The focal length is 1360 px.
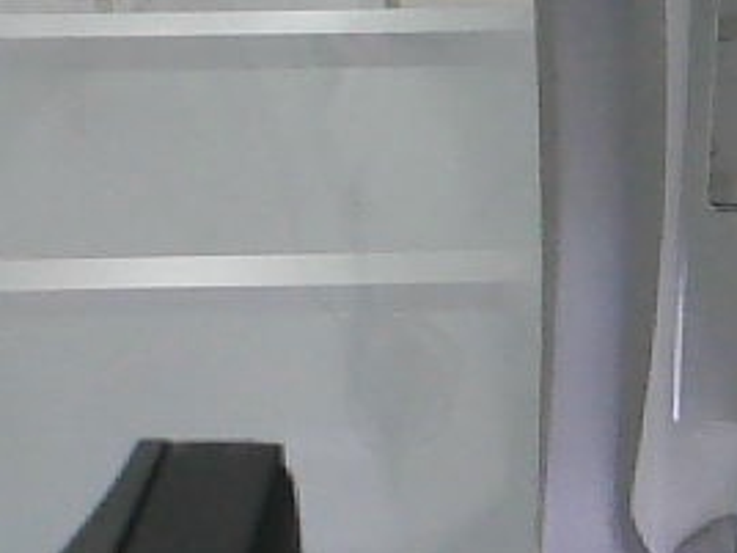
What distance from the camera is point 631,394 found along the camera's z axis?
27.8 cm

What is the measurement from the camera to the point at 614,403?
0.274m

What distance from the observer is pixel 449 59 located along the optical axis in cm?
34.9

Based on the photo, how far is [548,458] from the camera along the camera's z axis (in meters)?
0.307

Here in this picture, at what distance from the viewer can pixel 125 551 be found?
0.332ft

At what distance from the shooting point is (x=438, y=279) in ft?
1.241

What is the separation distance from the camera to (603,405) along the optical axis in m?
0.275

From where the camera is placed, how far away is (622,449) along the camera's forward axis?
280mm
